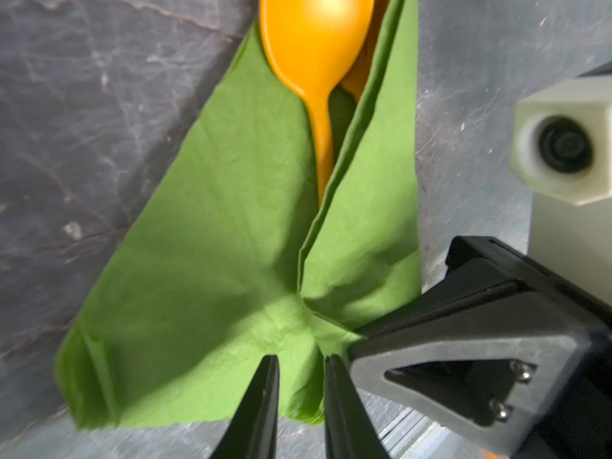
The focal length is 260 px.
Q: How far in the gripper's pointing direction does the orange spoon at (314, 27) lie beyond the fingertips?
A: It's 40 mm.
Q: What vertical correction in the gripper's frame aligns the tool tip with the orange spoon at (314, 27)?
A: Shift 102 mm up.
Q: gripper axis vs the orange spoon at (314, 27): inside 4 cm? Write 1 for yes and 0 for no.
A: 0
